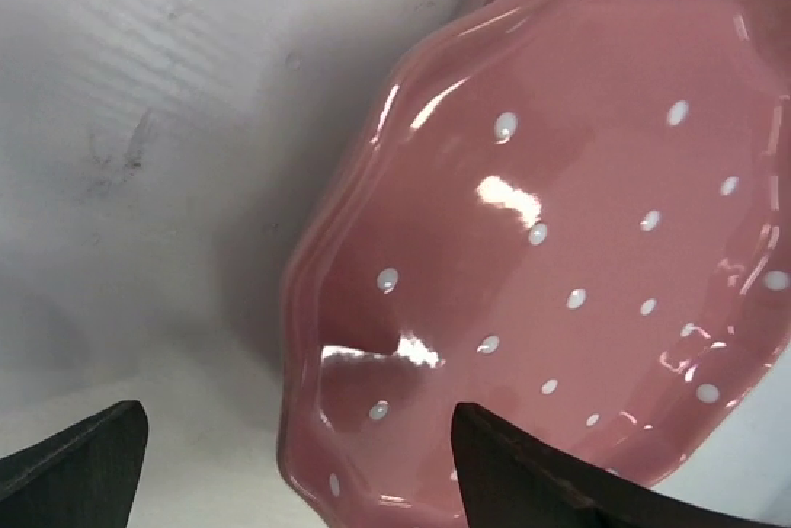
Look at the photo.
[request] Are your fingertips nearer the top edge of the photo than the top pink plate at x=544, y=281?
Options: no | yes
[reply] no
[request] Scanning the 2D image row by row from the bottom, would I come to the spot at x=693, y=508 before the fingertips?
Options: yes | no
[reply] yes
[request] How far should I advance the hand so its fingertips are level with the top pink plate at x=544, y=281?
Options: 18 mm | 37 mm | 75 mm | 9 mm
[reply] 37 mm
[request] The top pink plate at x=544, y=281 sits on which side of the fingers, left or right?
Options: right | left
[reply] right
